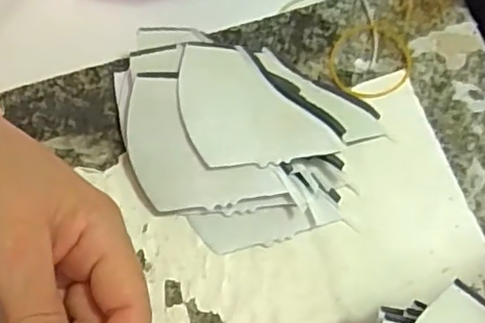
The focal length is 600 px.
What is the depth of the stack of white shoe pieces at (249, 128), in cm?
31.8
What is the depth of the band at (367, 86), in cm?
33.8
